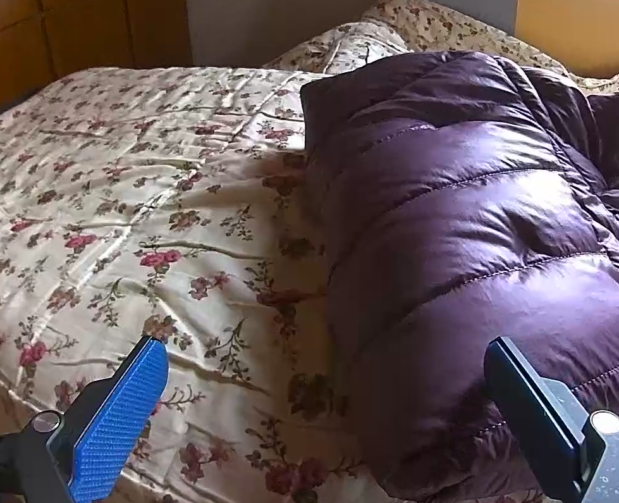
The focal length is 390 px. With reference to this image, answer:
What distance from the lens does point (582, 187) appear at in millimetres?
190

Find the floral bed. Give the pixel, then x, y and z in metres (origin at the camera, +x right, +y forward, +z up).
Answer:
(106, 216), at (-0.188, 0.323, 0.031)

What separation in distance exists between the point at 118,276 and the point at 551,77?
1.191 feet

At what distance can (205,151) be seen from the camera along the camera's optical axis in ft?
1.284

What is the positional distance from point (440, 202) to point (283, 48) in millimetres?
1444

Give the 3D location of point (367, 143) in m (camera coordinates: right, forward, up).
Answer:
(0.034, 0.223, 0.064)

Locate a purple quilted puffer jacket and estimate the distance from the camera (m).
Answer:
(485, 241), 0.149 m

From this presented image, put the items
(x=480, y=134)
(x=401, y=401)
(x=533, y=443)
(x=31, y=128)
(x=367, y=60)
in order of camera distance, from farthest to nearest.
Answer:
(x=367, y=60) > (x=31, y=128) > (x=480, y=134) > (x=401, y=401) > (x=533, y=443)

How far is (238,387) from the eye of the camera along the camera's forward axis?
0.680ft

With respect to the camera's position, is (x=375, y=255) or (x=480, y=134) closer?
(x=375, y=255)

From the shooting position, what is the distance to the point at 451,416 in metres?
0.108

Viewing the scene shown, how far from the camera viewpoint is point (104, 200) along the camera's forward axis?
34.1 cm

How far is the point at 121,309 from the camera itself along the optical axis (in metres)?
0.243

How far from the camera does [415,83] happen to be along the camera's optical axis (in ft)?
0.808

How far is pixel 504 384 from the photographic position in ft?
0.295

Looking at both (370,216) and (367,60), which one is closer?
(370,216)

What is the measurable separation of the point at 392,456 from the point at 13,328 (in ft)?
0.910

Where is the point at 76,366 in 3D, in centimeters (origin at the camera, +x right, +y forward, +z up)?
(-15.1, 21.1, -7.6)

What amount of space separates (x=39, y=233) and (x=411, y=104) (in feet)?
1.137
